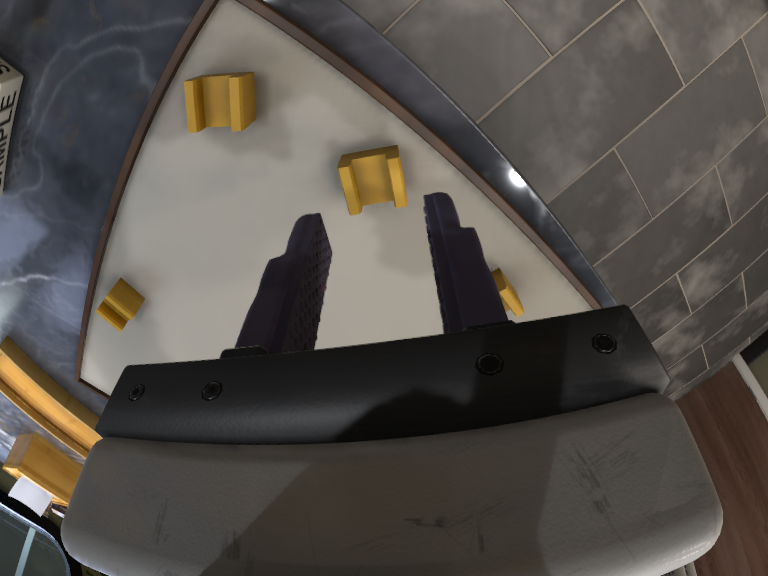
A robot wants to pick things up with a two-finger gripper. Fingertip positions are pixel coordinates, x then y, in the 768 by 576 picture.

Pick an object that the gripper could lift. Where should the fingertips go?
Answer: [[325, 184], [424, 167]]

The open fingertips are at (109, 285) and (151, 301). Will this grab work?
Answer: Yes

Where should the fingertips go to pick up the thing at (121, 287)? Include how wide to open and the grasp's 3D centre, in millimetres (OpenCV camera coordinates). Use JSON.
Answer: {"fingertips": [[107, 269], [150, 314]], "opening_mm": 49, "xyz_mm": [-190, 4, 242]}

